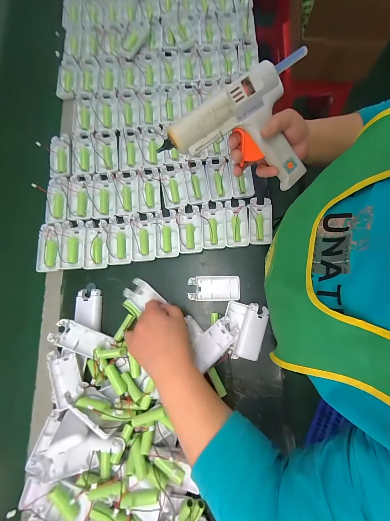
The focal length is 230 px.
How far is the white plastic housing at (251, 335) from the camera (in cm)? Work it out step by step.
Edge pixels: (257, 303), (243, 359)
True span ≈ 10.1 cm
Span in pixels = sqrt((257 - 243)^2 + (359 - 303)^2) = 58 px
Distance = focal length * true span / span in pixels = 230 * 10.1 / 58 = 40.1 cm
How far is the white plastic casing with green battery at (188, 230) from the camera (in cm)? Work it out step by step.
Edge pixels: (189, 206), (194, 253)
True span ≈ 9.2 cm
Span in pixels = sqrt((194 - 189)^2 + (253 - 206)^2) = 47 px
Distance = focal length * true span / span in pixels = 230 * 9.2 / 47 = 45.0 cm
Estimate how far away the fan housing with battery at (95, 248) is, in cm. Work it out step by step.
Edge pixels: (101, 221), (98, 269)
True span ≈ 9.2 cm
Span in pixels = sqrt((101 - 98)^2 + (269 - 221)^2) = 48 px
Distance = focal length * true span / span in pixels = 230 * 9.2 / 48 = 44.1 cm
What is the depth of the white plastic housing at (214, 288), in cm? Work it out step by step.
Edge pixels: (187, 293), (240, 291)
True span ≈ 9.8 cm
Span in pixels = sqrt((240 - 187)^2 + (293 - 291)^2) = 53 px
Distance = focal length * true span / span in pixels = 230 * 9.8 / 53 = 42.5 cm
